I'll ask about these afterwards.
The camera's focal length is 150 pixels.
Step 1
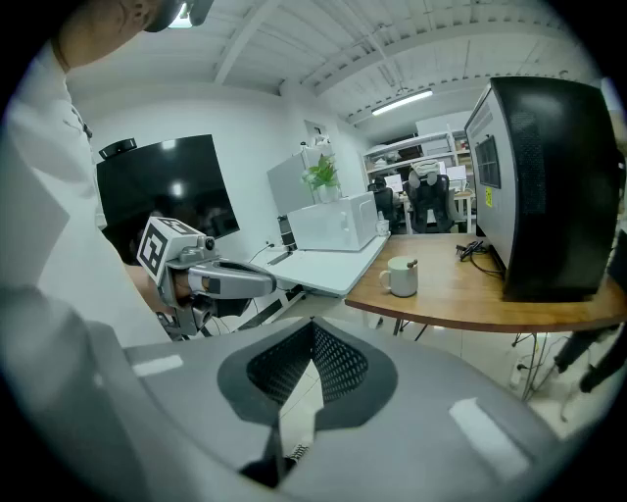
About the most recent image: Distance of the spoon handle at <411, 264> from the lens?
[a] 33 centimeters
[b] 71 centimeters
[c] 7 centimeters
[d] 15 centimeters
a
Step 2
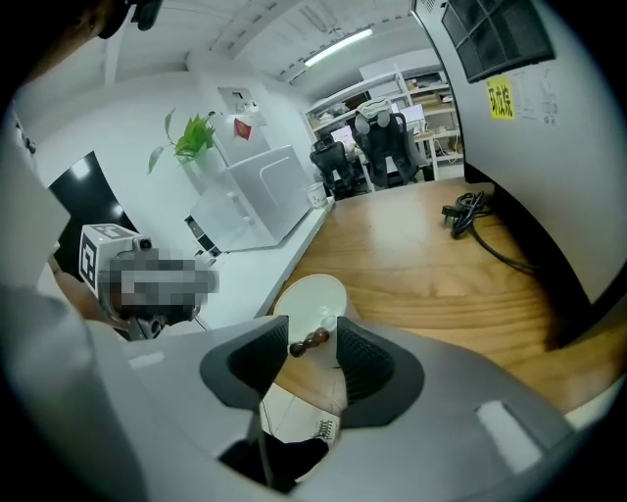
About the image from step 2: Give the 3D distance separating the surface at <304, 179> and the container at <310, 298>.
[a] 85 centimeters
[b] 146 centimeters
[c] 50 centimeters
c
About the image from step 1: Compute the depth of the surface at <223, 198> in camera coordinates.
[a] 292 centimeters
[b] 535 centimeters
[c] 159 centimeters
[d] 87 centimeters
d
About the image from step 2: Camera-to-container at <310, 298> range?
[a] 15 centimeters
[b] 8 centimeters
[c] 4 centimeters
a
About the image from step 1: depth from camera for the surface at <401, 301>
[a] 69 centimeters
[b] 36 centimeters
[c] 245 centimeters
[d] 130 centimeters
b
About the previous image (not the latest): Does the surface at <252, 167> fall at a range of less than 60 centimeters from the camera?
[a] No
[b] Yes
a
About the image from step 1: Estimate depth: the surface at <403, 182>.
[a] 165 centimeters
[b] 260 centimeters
b
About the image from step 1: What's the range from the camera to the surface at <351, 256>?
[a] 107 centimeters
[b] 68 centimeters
b
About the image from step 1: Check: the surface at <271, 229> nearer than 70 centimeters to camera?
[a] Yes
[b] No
b
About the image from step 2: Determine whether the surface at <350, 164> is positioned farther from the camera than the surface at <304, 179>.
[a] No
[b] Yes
b
